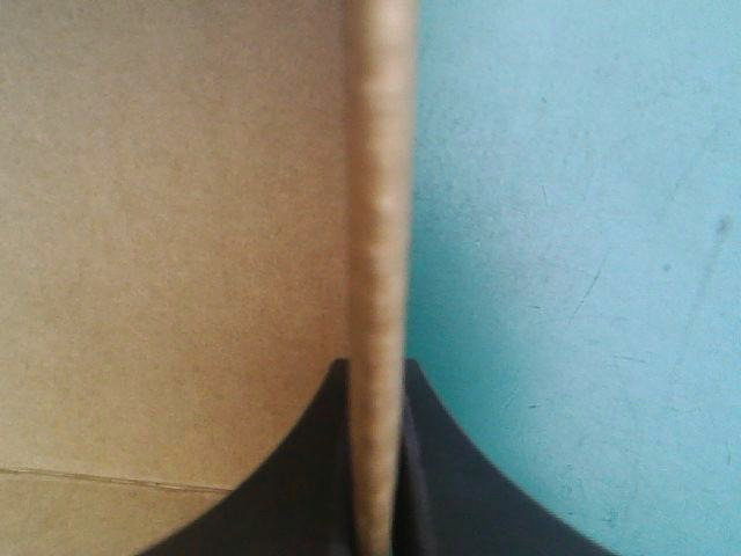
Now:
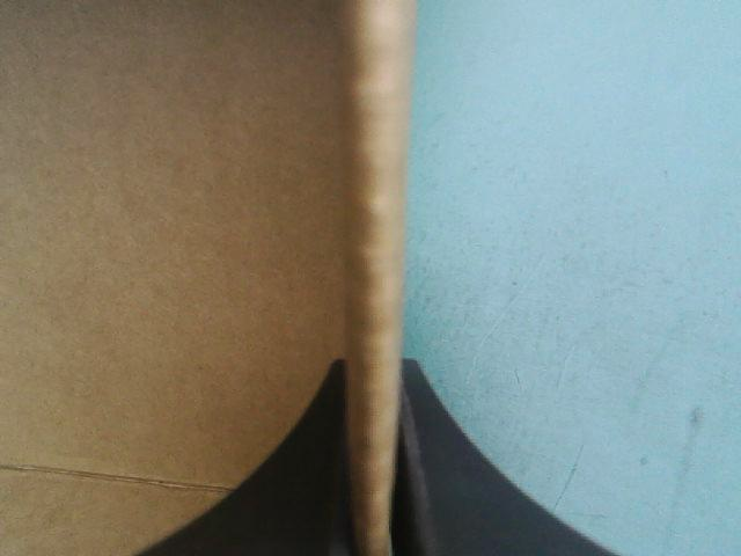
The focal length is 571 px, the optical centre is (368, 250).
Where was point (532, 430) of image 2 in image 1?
[555, 243]
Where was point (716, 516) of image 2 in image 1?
[736, 316]
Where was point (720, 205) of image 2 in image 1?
out of view
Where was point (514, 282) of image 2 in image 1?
[543, 100]
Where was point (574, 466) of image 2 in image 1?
[596, 274]
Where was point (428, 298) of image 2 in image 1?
[455, 122]
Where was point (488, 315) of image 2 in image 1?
[514, 136]
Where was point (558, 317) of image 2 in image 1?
[587, 134]
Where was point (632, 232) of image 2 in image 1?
[672, 40]
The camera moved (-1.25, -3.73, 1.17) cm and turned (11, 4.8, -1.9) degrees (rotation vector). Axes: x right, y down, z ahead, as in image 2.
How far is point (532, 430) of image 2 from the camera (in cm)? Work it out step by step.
Same point in image 1: (555, 243)
Lens distortion: small
Without the rotation = (555, 243) rotated by (-11, -4.8, 1.9) degrees = (504, 358)
Shift in y = 358 - 430 = -72 px
Pixels from centre = 358 - 250 = 108 px
Depth = (focal length * move down - pixels from centre * move ahead) / shift = (571 * (-3.73) - 108 * 1.17) / (-72) = (-2129.83 - 126.36) / (-72) = -2256.19 / (-72) = 31.3 cm
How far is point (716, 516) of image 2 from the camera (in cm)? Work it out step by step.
Same point in image 1: (736, 316)
Lens distortion: small
Without the rotation = (736, 316) rotated by (-11, -4.8, 1.9) degrees = (681, 436)
Shift in y = 436 - 516 = -80 px
Pixels from centre = 436 - 250 = 186 px
Depth = (focal length * move down - pixels from centre * move ahead) / shift = (571 * (-3.73) - 186 * 1.17) / (-80) = (-2129.83 - 217.62) / (-80) = -2347.45 / (-80) = 29.3 cm
